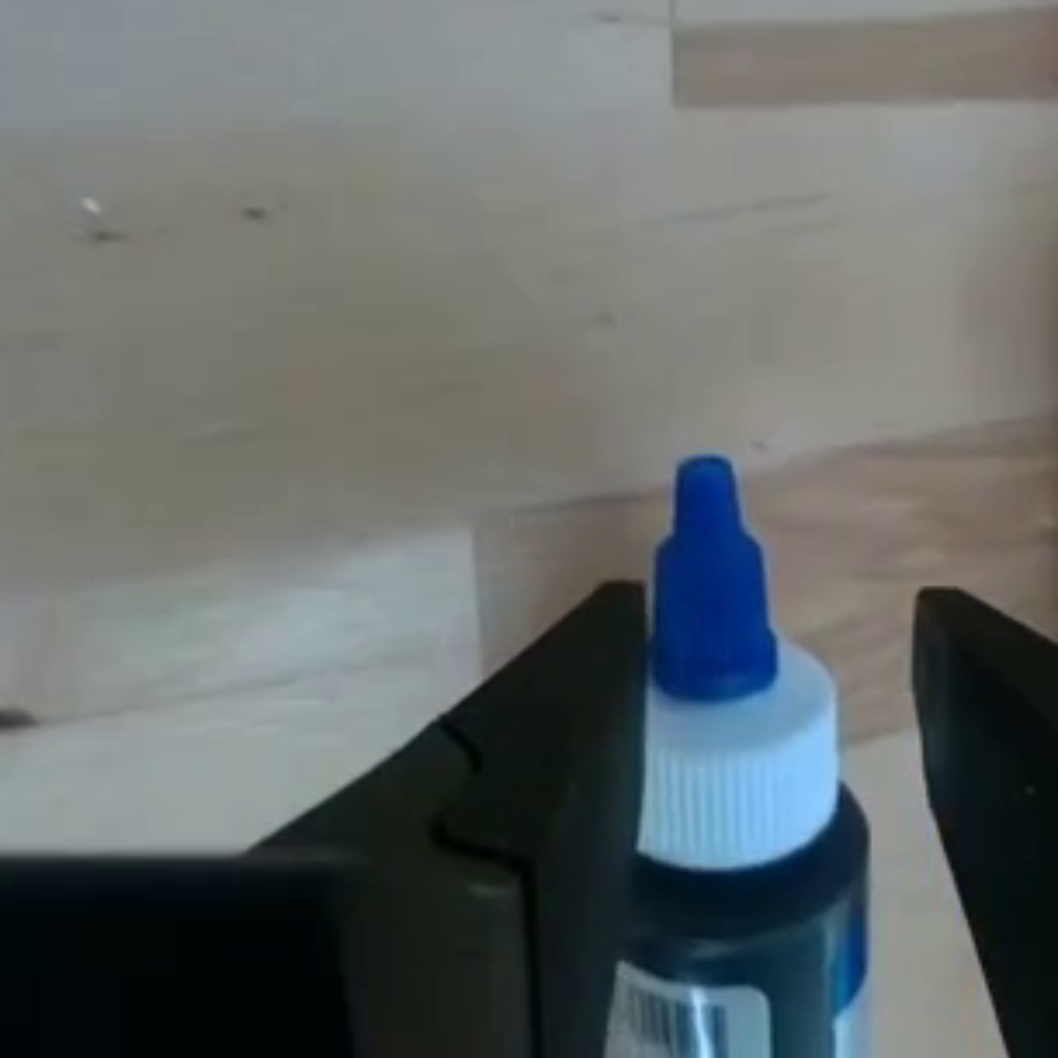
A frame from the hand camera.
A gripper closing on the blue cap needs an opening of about 1.1 centimetres.
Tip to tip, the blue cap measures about 2.5 centimetres.
